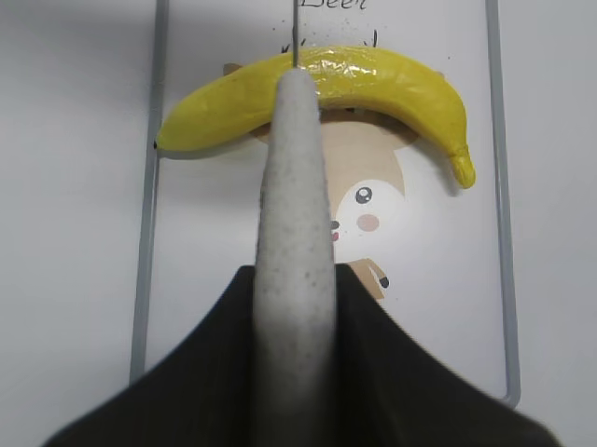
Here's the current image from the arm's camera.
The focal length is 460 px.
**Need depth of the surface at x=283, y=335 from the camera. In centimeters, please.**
9 cm

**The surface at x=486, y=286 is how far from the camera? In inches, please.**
11 in

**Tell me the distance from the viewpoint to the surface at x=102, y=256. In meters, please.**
0.27 m

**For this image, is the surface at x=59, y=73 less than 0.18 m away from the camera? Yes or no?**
no

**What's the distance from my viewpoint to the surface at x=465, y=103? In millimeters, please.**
291 mm

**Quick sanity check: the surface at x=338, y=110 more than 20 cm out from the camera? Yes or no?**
yes

